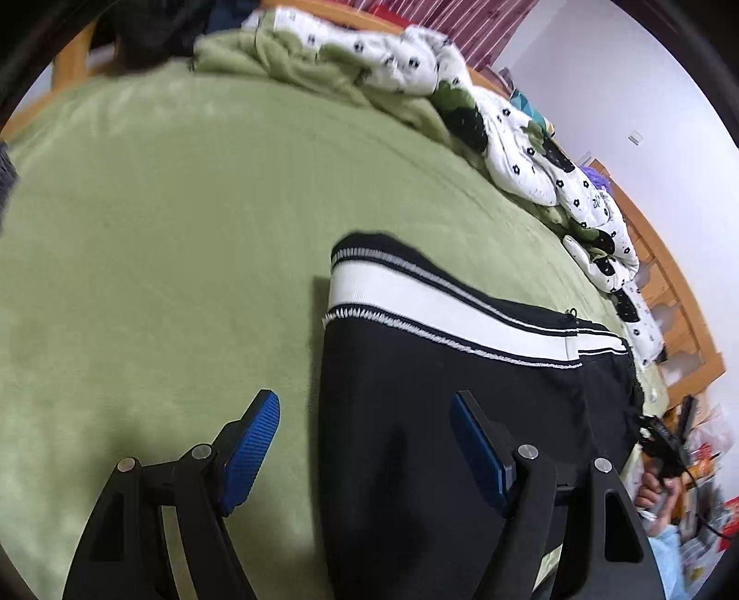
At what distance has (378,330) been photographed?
0.15 metres

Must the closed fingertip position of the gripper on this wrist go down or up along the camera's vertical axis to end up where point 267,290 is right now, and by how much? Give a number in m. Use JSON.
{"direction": "up", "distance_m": 0.055}

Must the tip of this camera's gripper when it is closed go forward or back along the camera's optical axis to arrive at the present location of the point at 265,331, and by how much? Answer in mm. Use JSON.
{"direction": "forward", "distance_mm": 35}

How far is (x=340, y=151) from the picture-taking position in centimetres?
34.3

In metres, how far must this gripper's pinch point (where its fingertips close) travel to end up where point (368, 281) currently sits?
0.07

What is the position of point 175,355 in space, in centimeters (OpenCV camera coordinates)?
(-10.5, 1.9, 13.2)

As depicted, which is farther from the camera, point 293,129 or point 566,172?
point 566,172

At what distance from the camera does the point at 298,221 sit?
230 mm

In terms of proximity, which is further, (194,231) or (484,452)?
(194,231)

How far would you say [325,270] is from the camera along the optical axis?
0.701 feet

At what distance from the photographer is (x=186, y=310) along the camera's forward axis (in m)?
0.15

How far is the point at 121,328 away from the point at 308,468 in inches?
5.33

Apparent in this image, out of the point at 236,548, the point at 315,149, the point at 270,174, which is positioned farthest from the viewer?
the point at 315,149

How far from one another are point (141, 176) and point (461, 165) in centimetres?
64.0

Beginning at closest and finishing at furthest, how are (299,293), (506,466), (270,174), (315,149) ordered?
1. (506,466)
2. (299,293)
3. (270,174)
4. (315,149)

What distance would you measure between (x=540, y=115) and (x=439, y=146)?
0.67m

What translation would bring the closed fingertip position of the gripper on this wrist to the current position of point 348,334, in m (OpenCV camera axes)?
(-0.008, -0.028, 0.015)

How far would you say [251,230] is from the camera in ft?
0.67

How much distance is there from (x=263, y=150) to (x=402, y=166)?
227 mm

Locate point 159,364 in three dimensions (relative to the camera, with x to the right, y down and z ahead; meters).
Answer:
(-0.113, 0.024, 0.125)

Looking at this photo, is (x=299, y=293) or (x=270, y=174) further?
(x=270, y=174)

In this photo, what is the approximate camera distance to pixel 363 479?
0.360 ft

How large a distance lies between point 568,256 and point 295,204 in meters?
0.81

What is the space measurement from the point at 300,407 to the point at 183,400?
65 millimetres

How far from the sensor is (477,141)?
57.8 centimetres

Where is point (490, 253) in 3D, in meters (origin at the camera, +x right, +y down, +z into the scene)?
(0.180, -0.096, 0.374)

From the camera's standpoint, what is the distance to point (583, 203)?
63.7 cm
